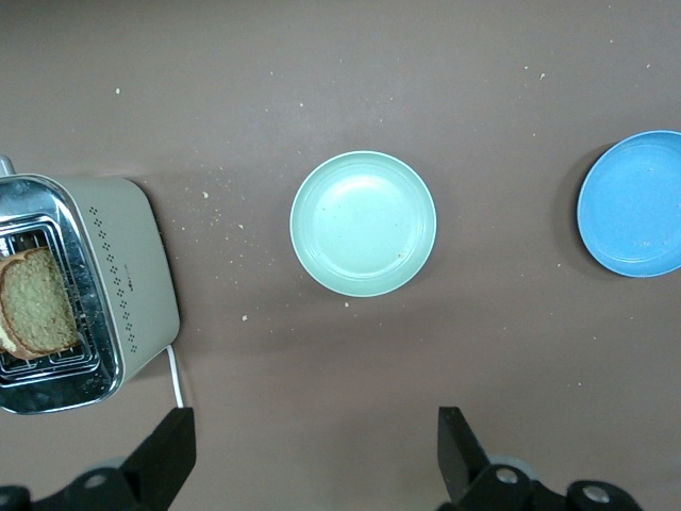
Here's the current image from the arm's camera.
If the bread at x=36, y=314 were shoved to the right across the picture, would it head toward the edge or the middle? the middle
If I nudge the bread at x=36, y=314 horizontally to decrease its separation from the gripper, does it move right or left? right
